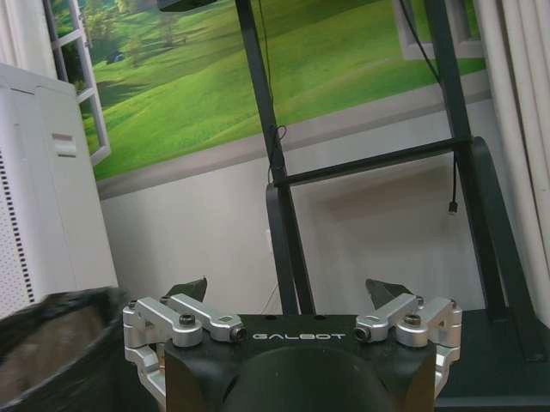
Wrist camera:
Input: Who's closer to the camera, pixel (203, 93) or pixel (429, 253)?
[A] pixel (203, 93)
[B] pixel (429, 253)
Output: B
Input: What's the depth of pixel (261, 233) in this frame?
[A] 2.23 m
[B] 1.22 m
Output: B
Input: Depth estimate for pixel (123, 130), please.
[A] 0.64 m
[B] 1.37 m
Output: B
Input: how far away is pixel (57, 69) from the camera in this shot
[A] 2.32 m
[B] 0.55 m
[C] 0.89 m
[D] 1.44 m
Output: D
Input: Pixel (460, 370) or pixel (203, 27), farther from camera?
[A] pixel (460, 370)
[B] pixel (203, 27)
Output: B
